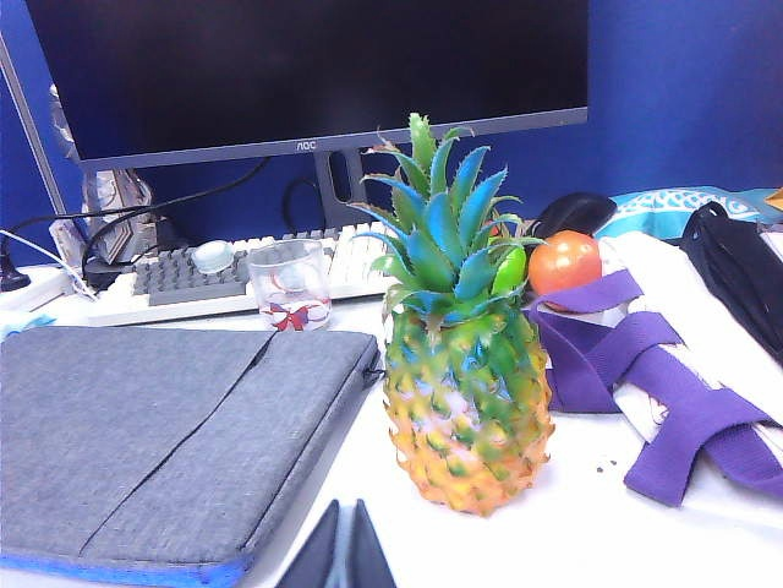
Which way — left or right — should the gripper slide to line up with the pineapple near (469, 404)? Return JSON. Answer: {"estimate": "right"}
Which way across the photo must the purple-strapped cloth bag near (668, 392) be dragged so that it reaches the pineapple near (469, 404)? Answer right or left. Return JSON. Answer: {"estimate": "left"}
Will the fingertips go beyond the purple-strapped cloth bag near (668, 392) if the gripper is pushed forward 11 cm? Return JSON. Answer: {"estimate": false}
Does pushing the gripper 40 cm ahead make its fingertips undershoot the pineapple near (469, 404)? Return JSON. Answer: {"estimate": false}
